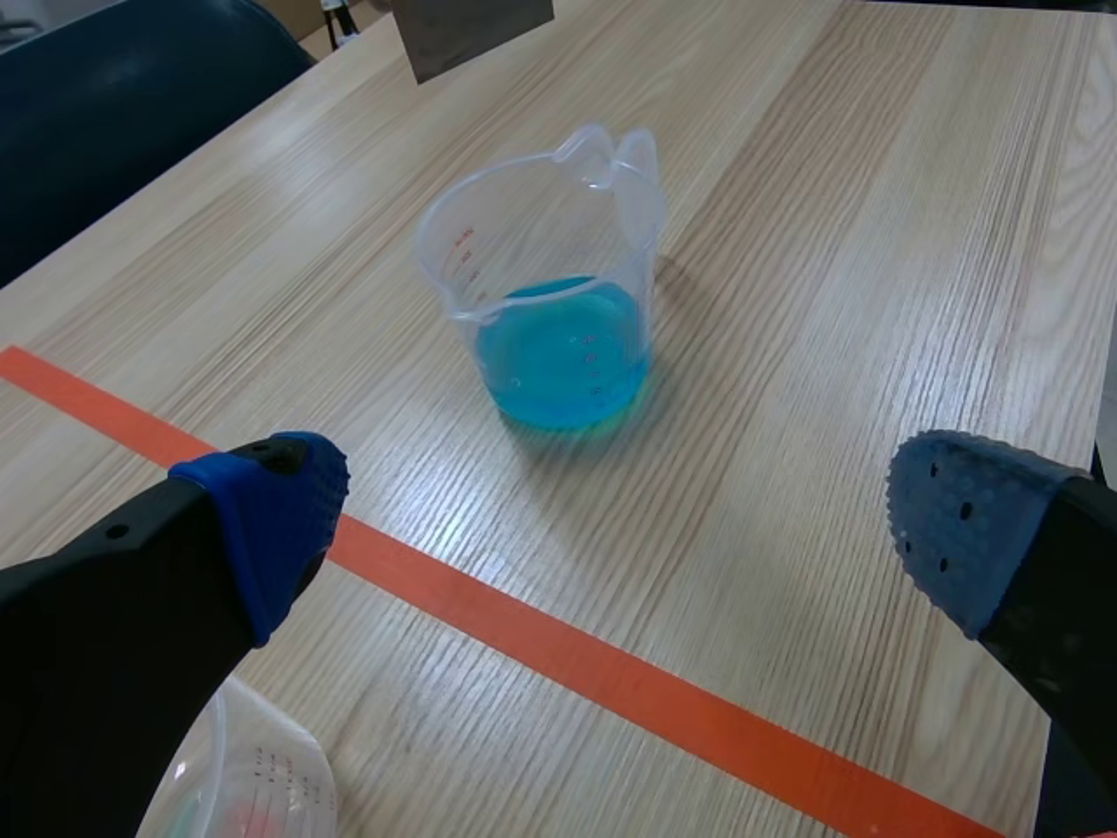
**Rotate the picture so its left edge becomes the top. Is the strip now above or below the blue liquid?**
Below

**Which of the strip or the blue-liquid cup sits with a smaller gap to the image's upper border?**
The blue-liquid cup

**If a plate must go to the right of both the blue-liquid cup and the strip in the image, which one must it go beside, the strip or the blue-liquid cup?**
The strip

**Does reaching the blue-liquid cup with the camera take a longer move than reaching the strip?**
Yes

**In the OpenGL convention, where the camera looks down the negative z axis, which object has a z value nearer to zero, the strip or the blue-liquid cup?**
The strip

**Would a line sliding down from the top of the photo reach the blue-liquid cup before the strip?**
Yes

